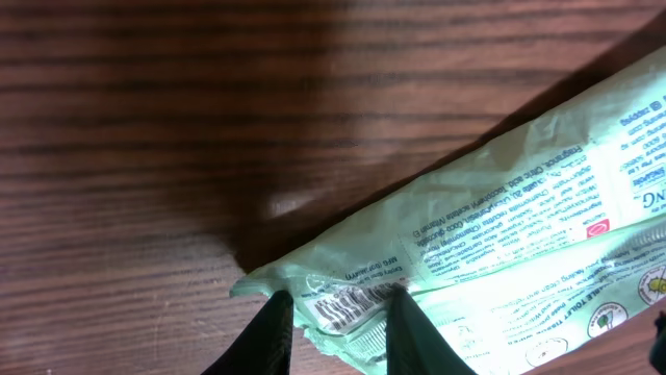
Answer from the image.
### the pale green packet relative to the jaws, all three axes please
0.057 m to the right, 0.037 m up and 0.005 m forward

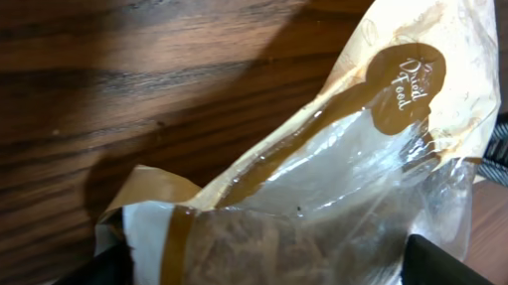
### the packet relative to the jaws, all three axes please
0.003 m to the right, 0.010 m up and 0.006 m back

